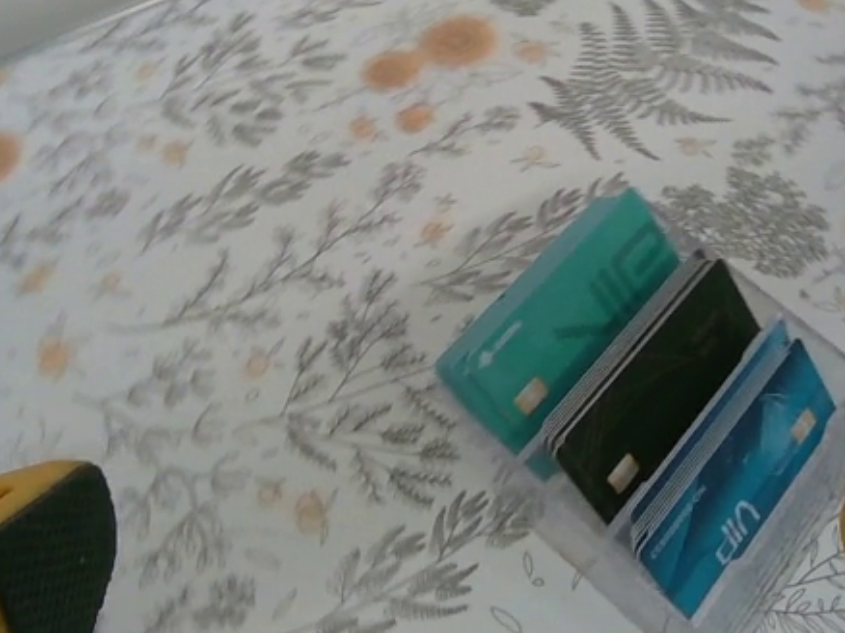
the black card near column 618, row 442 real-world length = 8.7 centimetres
